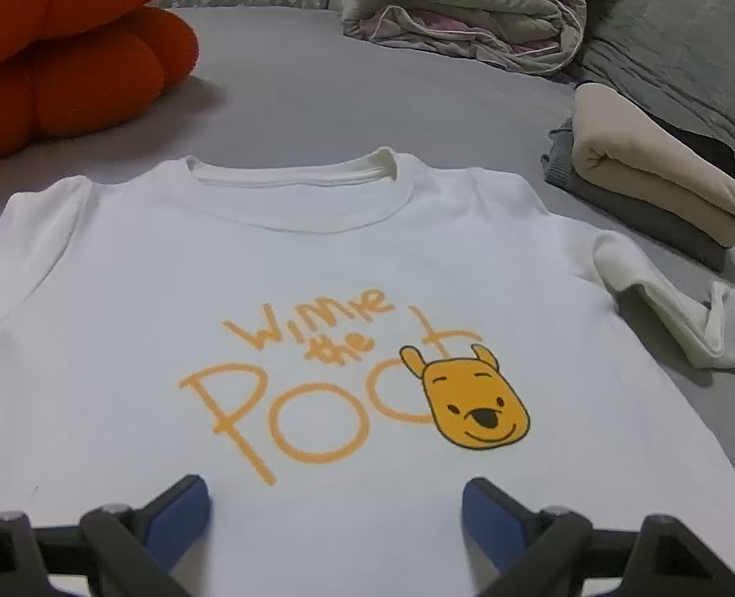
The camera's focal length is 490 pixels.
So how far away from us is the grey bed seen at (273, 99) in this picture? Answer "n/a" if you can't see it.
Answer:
464 mm.
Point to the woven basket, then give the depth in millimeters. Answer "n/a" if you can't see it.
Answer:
n/a
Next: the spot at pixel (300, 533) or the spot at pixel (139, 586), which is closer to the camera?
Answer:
The spot at pixel (139, 586).
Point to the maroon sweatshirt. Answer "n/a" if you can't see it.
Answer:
n/a
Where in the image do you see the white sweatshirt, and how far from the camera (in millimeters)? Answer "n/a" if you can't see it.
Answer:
(273, 275), 232 mm
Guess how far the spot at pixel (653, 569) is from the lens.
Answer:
64 mm.
